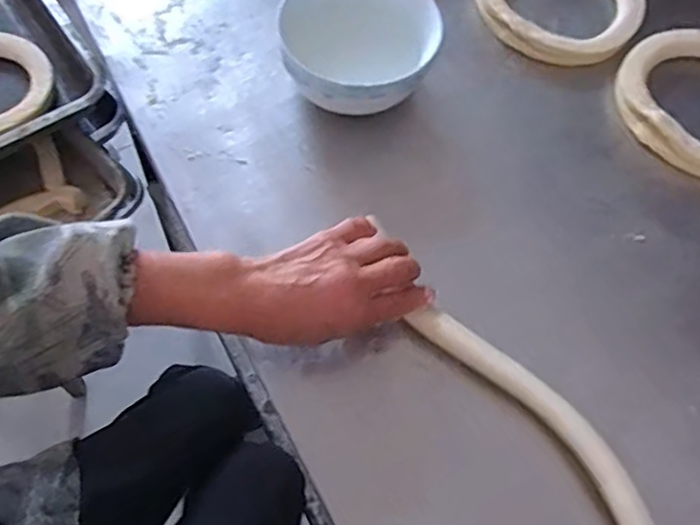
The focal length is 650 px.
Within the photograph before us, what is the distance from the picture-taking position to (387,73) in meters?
0.595

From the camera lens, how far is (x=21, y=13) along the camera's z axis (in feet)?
2.653

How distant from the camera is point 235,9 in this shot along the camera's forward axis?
0.720 metres

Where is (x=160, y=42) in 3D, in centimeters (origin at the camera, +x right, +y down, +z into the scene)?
(-20.6, -23.8, 68.8)

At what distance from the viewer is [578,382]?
566 millimetres

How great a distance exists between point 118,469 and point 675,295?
574 millimetres

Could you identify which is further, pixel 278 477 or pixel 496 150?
pixel 278 477

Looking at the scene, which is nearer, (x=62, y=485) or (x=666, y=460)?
(x=666, y=460)

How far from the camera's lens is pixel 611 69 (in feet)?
2.336

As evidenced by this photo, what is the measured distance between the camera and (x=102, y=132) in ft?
2.611

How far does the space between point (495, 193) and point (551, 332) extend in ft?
0.446

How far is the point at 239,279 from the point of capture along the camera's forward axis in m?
0.467

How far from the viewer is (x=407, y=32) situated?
61.6 centimetres

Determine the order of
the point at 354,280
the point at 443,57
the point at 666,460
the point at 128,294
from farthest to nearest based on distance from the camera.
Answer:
1. the point at 443,57
2. the point at 666,460
3. the point at 354,280
4. the point at 128,294

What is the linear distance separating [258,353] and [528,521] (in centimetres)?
24.0

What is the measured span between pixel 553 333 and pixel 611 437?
93 mm

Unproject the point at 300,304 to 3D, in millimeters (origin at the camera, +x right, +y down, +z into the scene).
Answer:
(-37, 31, 474)

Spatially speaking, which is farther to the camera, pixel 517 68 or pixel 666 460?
pixel 517 68

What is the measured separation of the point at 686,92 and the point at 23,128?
674mm

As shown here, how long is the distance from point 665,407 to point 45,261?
48.7 centimetres

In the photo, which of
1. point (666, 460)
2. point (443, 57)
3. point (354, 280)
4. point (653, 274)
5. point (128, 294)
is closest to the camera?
point (128, 294)

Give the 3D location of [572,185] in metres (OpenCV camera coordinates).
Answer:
(0.204, -0.071, 0.641)

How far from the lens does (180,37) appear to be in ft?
2.273
